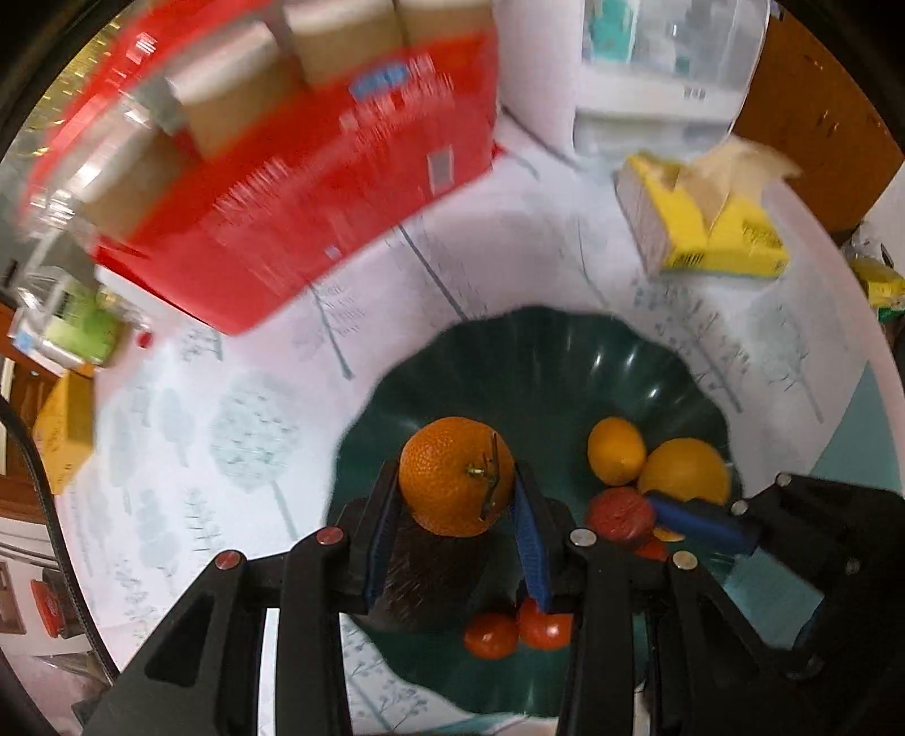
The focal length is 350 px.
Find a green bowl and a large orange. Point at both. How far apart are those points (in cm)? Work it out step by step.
Green bowl: at (538, 374), depth ≈ 19.7 cm
Large orange: at (447, 471), depth ≈ 10.1 cm
Difference across the image ≈ 6.1 cm
Depth difference = 19.7 − 10.1 = 9.6 cm
Total distance = √(difference across the image² + depth difference²) = √(6.1² + 9.6²) = 11.4 cm
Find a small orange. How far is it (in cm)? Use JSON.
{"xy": [617, 450], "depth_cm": 15.7}
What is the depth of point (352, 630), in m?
0.171
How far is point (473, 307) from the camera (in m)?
0.227
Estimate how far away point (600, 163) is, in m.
0.253
